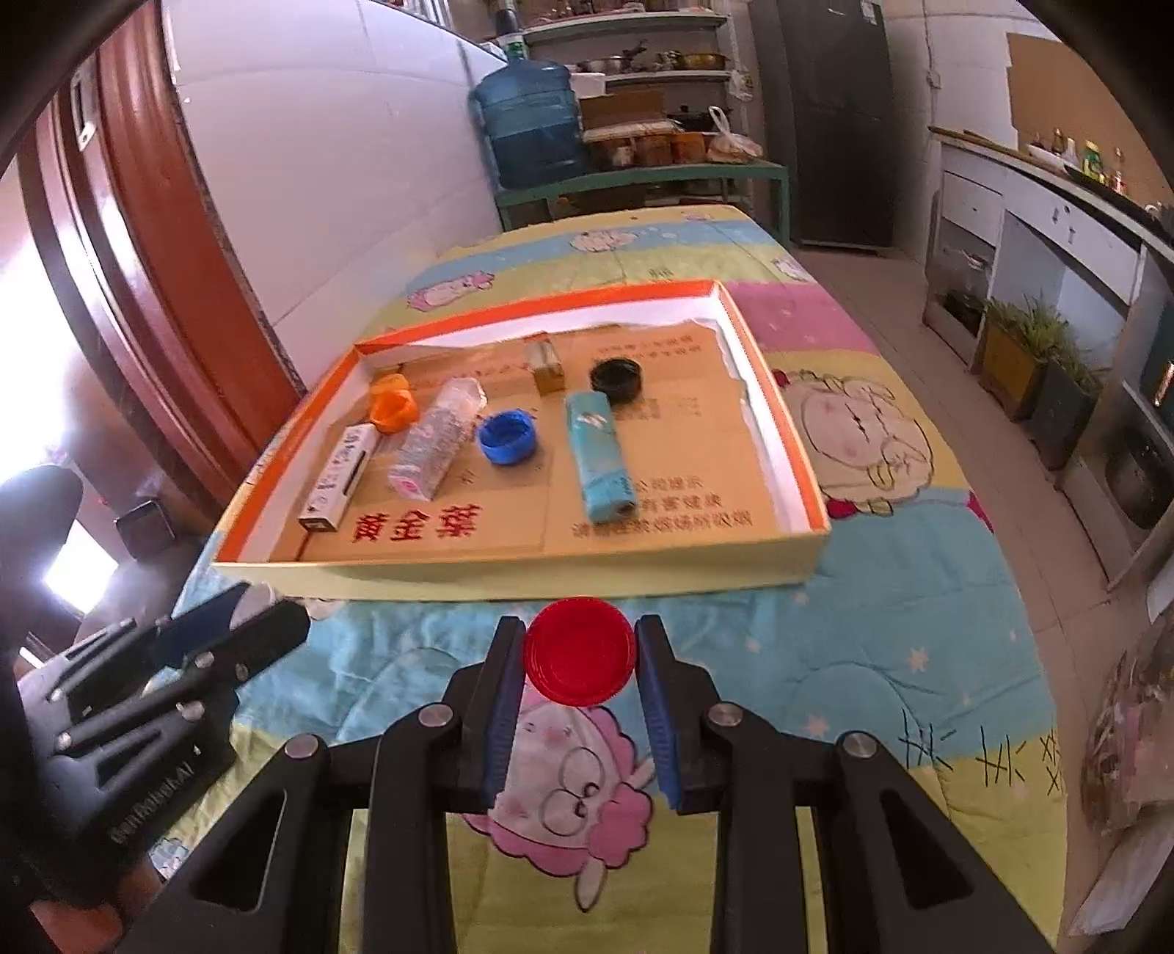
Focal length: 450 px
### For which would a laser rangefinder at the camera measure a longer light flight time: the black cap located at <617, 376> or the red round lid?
the black cap

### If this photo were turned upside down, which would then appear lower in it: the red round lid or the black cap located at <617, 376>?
the black cap

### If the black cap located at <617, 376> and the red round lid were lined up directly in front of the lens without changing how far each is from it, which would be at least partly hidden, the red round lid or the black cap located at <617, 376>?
the black cap

